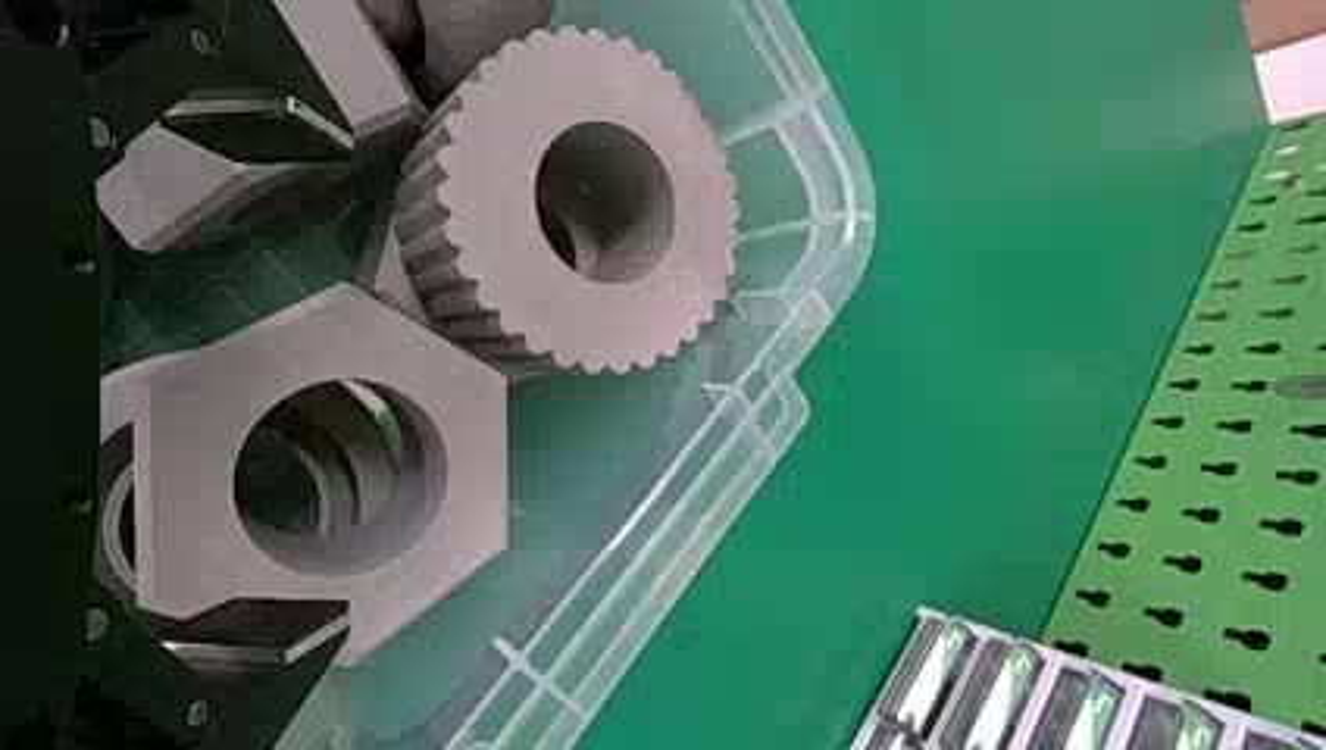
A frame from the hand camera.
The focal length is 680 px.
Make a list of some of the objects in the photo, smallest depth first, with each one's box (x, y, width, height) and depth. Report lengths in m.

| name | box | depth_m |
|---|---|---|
| gray hexagonal nut | [134, 284, 373, 382] | 0.151 |
| gray hexagonal nut | [97, 0, 328, 253] | 0.172 |
| gray hexagonal nut | [94, 353, 91, 250] | 0.182 |
| clear plastic bin | [281, 0, 595, 750] | 0.190 |
| gray gear | [397, 28, 341, 344] | 0.253 |
| green perforated panel | [1045, 119, 281, 615] | 0.519 |

